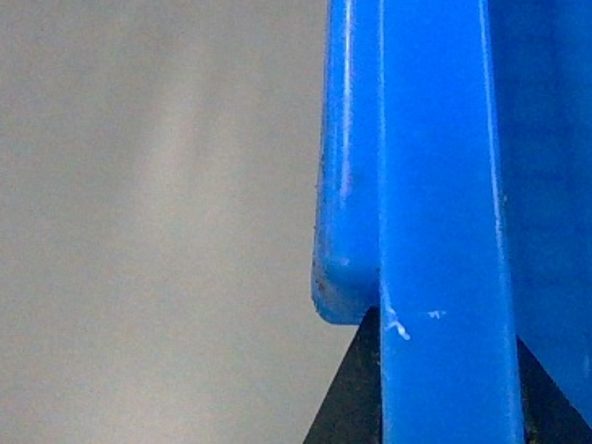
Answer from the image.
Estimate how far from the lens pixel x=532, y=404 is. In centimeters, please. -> Its depth is about 7.5 centimeters.
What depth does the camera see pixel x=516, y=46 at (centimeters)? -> It's 26.5 centimeters away.
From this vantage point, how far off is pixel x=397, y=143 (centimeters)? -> Roughly 7.9 centimeters from the viewpoint.
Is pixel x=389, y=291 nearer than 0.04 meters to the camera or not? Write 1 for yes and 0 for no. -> 0
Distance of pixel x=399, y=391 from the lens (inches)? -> 2.7 inches or so.
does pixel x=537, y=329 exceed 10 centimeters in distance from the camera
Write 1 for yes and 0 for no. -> 1
